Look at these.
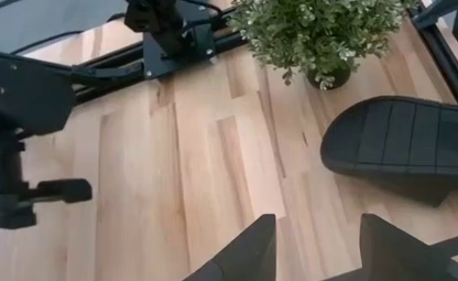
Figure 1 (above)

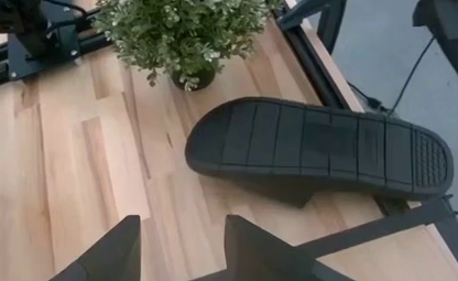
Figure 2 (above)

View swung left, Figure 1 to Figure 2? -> no
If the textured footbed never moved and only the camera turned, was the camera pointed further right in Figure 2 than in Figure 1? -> yes
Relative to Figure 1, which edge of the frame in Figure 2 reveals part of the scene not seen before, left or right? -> right
